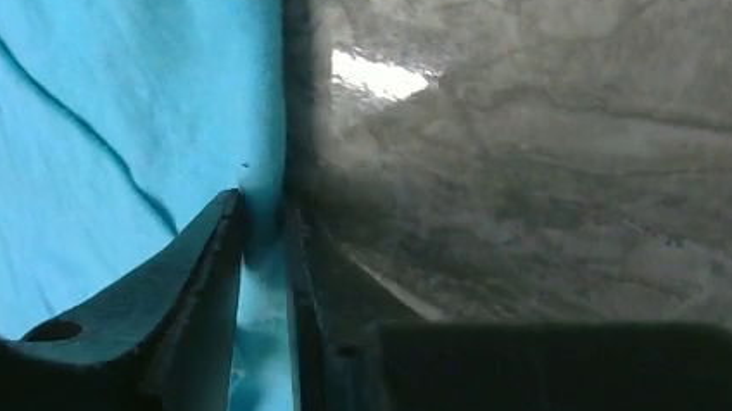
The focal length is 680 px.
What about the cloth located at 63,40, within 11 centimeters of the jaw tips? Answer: yes
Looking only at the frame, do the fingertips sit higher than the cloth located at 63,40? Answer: no
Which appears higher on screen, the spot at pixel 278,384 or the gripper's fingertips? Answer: the gripper's fingertips
